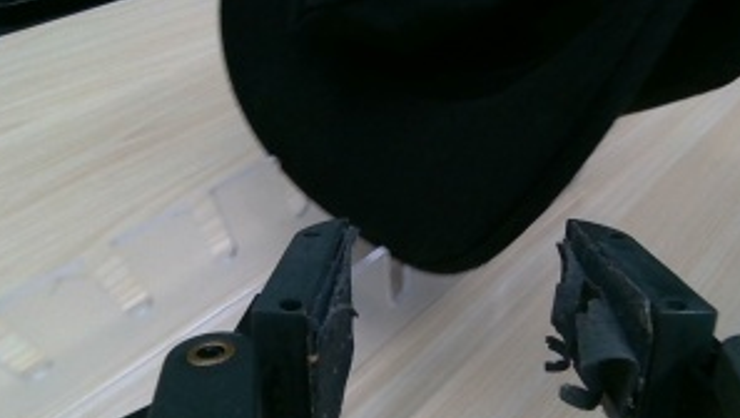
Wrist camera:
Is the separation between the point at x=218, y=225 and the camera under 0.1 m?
No

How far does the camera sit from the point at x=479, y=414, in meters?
0.220 m

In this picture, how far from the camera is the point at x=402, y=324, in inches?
9.8 in

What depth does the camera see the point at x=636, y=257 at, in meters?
0.087 m

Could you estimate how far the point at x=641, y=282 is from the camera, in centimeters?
7.8 cm

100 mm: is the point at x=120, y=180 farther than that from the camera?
Yes

